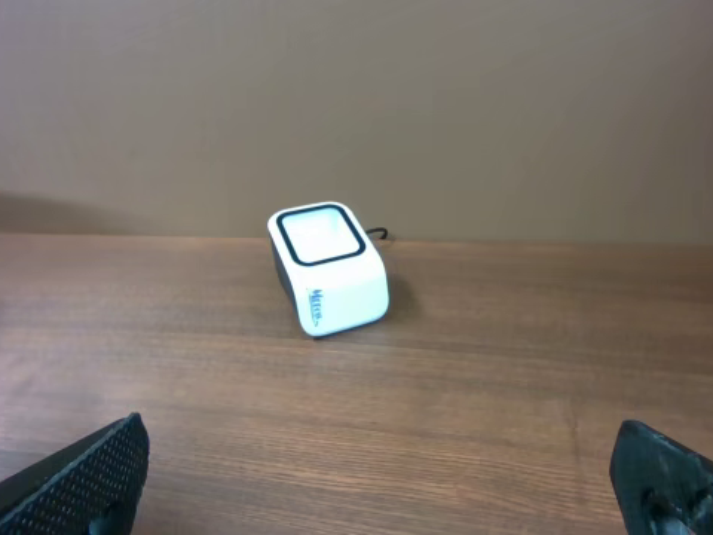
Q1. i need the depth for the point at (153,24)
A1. The camera is 573 millimeters from the point at (153,24).

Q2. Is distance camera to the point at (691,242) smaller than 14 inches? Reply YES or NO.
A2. NO

